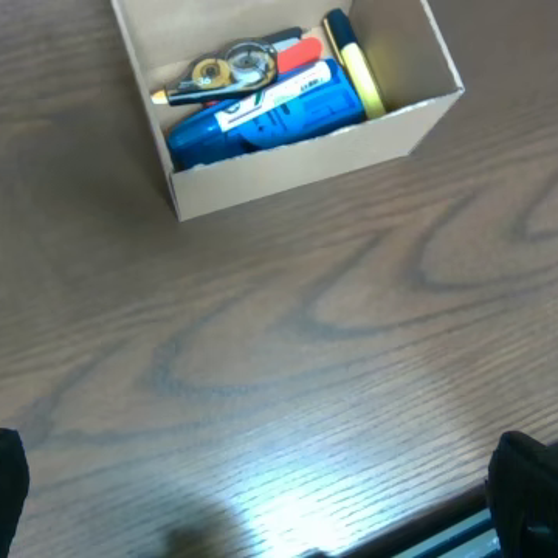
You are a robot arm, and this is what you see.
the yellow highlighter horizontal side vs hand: Right
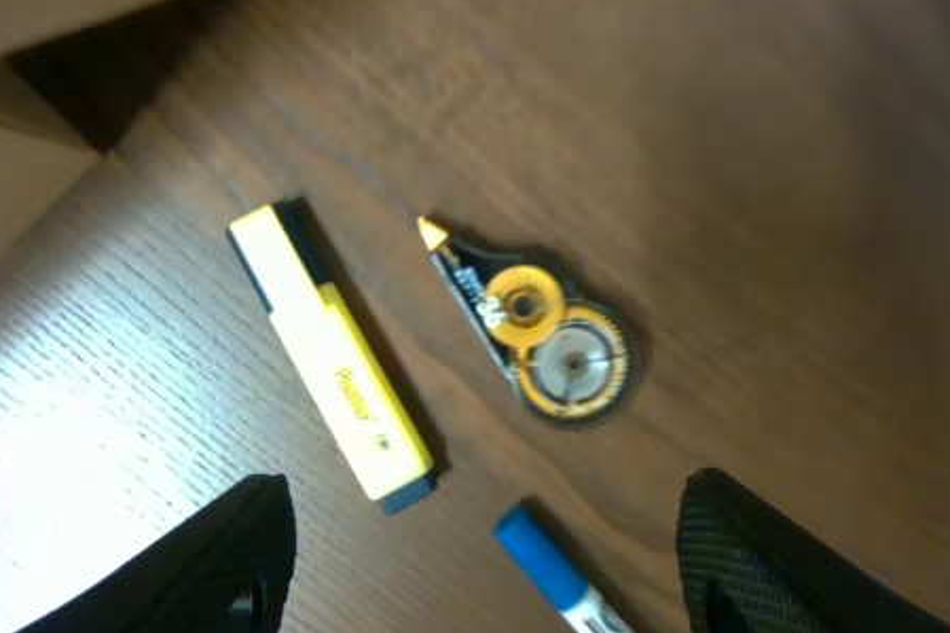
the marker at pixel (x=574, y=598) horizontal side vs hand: Right
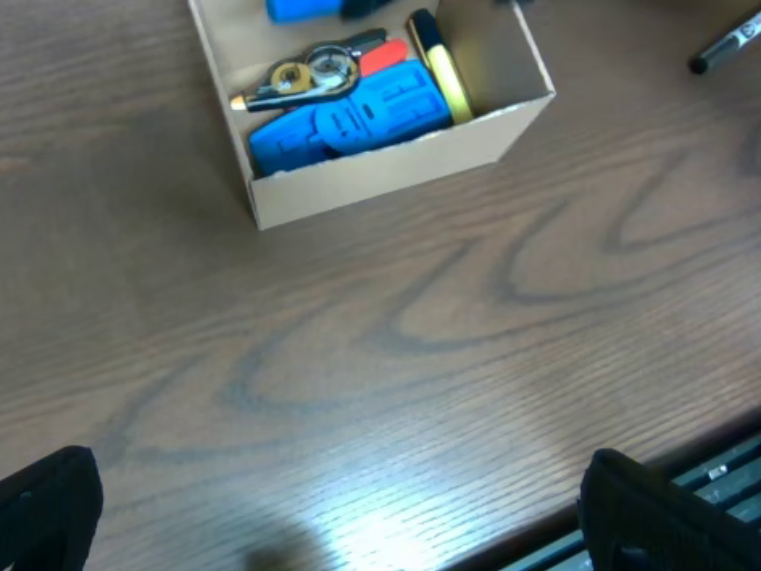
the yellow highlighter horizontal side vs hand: Right
